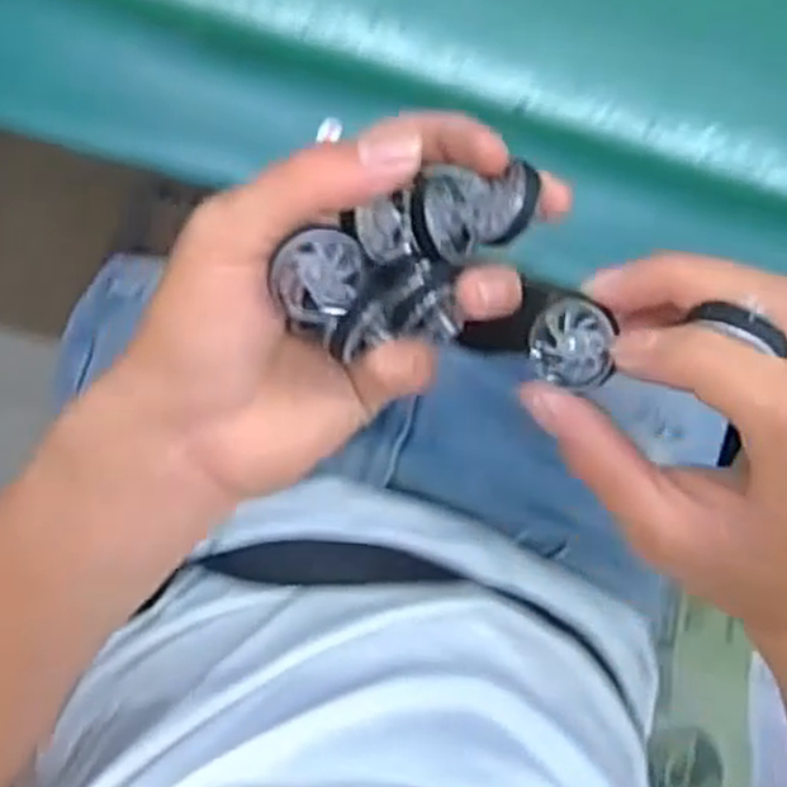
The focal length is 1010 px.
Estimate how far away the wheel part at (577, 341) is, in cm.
28.7
